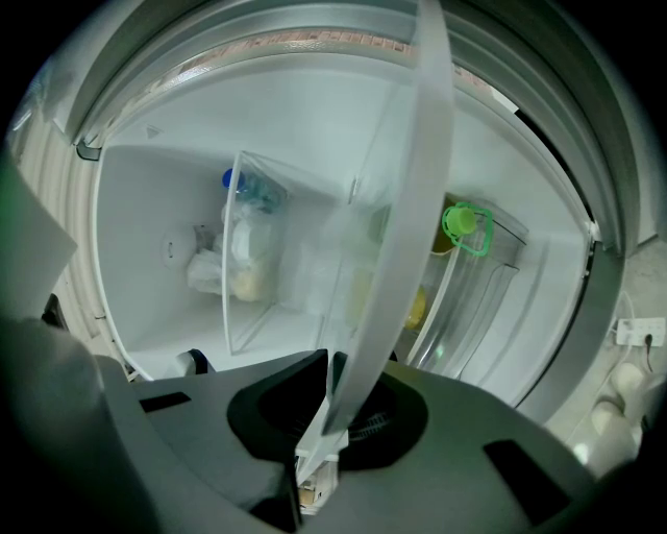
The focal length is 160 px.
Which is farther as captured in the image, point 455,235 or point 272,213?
point 272,213

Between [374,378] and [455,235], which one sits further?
[455,235]

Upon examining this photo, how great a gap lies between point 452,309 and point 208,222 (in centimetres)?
63.6

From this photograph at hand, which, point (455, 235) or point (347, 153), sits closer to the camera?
point (455, 235)

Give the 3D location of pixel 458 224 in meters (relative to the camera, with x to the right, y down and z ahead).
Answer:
(0.138, -0.050, 0.144)

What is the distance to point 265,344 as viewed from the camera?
364 millimetres

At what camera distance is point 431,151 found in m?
0.041

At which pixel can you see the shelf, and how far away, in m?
(413, 208), 0.046 m

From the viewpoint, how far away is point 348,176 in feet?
0.869

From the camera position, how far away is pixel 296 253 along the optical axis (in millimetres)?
519

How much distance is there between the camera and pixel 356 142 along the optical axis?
0.154m

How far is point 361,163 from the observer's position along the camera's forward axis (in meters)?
0.203

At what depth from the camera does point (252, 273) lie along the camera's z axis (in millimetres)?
371

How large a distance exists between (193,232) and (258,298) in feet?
0.856

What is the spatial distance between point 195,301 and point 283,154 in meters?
0.473

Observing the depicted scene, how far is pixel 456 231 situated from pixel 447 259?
0.115 metres

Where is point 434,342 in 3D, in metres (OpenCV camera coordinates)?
(0.181, 0.130, 0.240)

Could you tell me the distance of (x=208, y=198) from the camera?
14.40 inches
